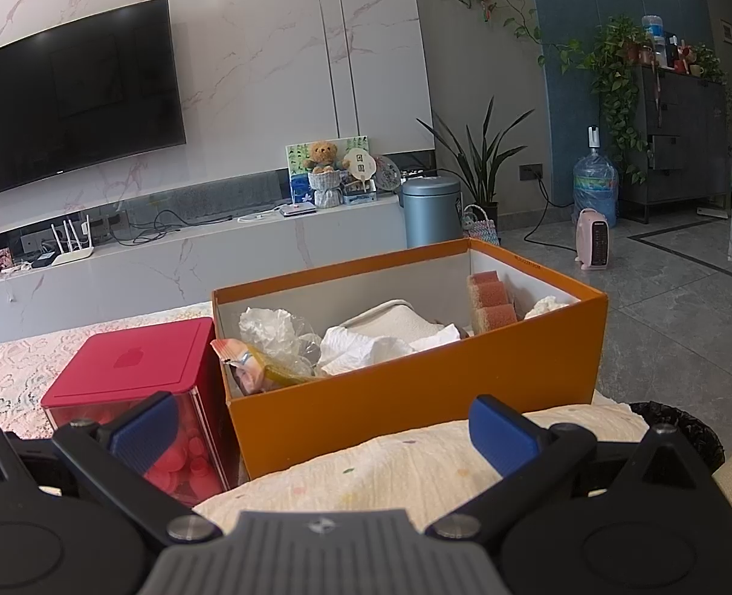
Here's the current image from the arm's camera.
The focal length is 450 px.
camera distance: the spot at (x=75, y=269) less than the spot at (x=638, y=74)?
yes
the depth at the spot at (x=506, y=129)?
2.20m
Find an orange cardboard box and give the pixel.
(x=416, y=384)
